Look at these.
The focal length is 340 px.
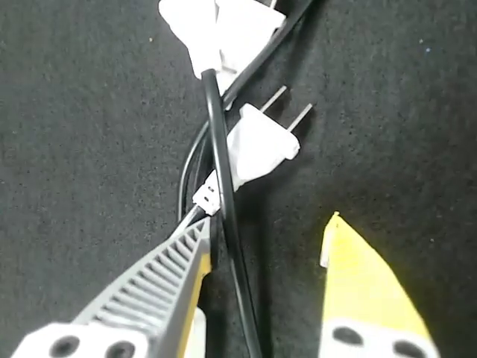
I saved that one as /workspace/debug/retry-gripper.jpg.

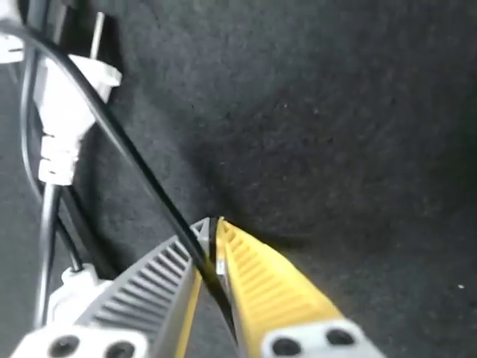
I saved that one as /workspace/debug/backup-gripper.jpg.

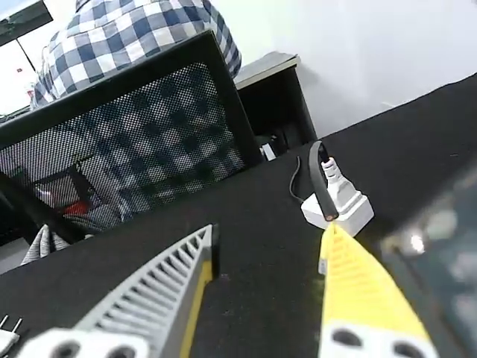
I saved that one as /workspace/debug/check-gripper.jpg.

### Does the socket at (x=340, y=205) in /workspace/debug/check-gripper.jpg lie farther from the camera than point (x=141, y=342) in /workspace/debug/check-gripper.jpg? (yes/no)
Yes.

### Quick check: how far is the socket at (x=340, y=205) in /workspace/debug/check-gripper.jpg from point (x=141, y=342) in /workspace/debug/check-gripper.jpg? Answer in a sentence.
Between the socket at (x=340, y=205) in /workspace/debug/check-gripper.jpg and point (x=141, y=342) in /workspace/debug/check-gripper.jpg, the distance is 0.188 metres.

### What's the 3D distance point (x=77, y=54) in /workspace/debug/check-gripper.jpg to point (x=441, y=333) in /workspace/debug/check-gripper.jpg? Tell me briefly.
Straight-line distance, point (x=77, y=54) in /workspace/debug/check-gripper.jpg to point (x=441, y=333) in /workspace/debug/check-gripper.jpg: 0.642 metres.

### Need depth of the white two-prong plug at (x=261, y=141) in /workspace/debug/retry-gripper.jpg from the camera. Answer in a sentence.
The white two-prong plug at (x=261, y=141) in /workspace/debug/retry-gripper.jpg lies at roughly 0.117 metres from the camera.

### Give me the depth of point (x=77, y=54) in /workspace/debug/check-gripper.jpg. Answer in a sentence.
The photo places point (x=77, y=54) in /workspace/debug/check-gripper.jpg at a depth of 0.600 metres.

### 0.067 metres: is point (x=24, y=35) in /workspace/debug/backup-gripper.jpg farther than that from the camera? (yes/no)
Yes.

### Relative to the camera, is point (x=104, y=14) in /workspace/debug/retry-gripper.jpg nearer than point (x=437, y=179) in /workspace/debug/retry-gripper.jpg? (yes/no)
No.

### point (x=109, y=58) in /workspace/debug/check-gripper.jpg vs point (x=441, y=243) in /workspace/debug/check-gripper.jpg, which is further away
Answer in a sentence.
Depth comparison of point (x=109, y=58) in /workspace/debug/check-gripper.jpg and point (x=441, y=243) in /workspace/debug/check-gripper.jpg: the farther is point (x=109, y=58) in /workspace/debug/check-gripper.jpg.

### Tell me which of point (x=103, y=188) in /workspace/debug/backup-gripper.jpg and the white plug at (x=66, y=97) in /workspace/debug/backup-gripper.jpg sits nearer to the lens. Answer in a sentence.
In the comparison between point (x=103, y=188) in /workspace/debug/backup-gripper.jpg and the white plug at (x=66, y=97) in /workspace/debug/backup-gripper.jpg, the closer to the camera is the white plug at (x=66, y=97) in /workspace/debug/backup-gripper.jpg.

